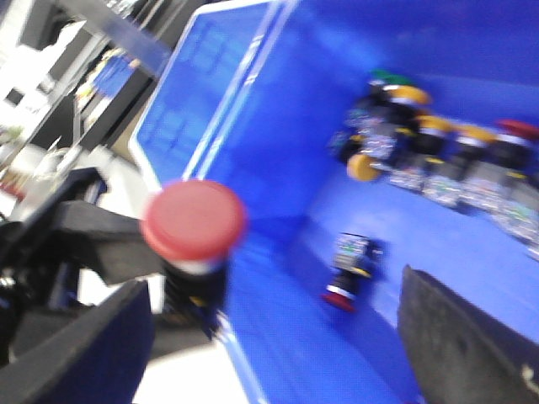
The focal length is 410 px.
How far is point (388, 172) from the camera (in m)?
0.44
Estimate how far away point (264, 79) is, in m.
0.48
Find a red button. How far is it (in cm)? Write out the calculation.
Position in the image: (194, 222)
Endpoints: (141, 220), (245, 220)
Size in the image = 245 - 141 = 104 px
True size ~ 3.8 cm
Distance from the camera = focal length * true size / size in the image = 410 * 3.8 / 104 = 15.0 cm
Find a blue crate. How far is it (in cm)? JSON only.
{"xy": [248, 122], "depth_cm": 48.5}
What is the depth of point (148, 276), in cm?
20.8
